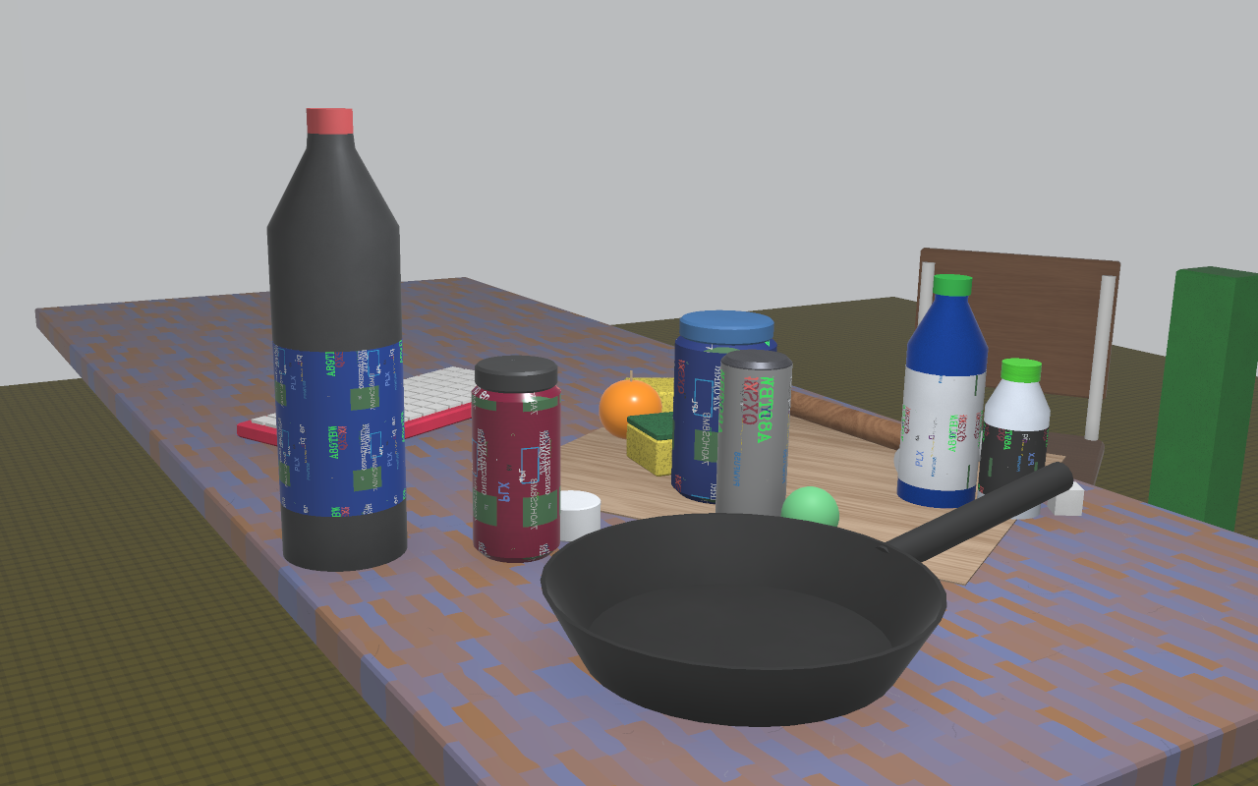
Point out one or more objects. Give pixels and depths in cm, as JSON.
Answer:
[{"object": "bottle", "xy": [337, 358], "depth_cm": 85.3}, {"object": "can", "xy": [753, 432], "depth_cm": 94.4}]

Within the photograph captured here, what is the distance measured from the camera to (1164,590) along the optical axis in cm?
88.3

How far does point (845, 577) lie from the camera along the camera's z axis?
2.769ft

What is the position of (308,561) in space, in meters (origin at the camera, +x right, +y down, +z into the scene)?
(-0.222, 0.117, 0.891)

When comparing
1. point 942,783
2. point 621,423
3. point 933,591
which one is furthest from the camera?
point 621,423

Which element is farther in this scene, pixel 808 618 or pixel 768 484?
pixel 768 484

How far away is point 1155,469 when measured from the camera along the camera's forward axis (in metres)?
2.198

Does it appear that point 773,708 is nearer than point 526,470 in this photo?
Yes

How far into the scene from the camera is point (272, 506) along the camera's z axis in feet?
3.340

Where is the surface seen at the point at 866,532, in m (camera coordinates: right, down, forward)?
(0.181, 0.106, 0.982)

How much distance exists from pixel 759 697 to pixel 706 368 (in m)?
0.382

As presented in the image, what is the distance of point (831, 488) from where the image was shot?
3.553 ft

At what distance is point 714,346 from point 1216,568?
0.398 meters

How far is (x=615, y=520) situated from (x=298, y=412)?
0.266 m

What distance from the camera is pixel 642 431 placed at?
1126 millimetres

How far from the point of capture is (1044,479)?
89.5cm

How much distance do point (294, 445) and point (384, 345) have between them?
0.092 meters

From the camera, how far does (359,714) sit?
8.203 ft
